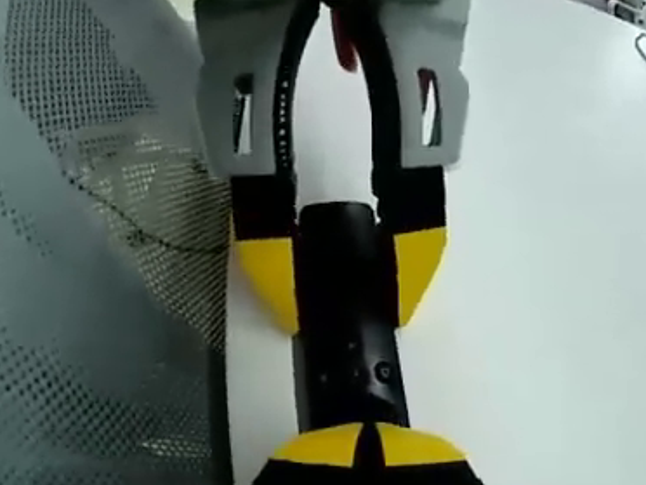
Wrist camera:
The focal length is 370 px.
Tell me the distance from the viewpoint to the spot at pixel (228, 404). (in meters) -> 0.140
Distance of the spot at pixel (259, 390) relative to the spot at pixel (228, 404) in meters? -> 0.015
Is it the case that the spot at pixel (204, 112) lies farther from the camera than the spot at pixel (471, 132)? Return a boolean. -> False
Find which of the spot at pixel (445, 409) and the spot at pixel (382, 40) lies farther from the camera. -> spot at pixel (445, 409)
What is the depth value of the spot at pixel (259, 390) in meters? -> 0.143
In this picture, how far from the camera is the spot at pixel (624, 477) in meters? -> 0.101
Can you measure the spot at pixel (471, 132) to the spot at pixel (204, 112) in meters? -> 0.190
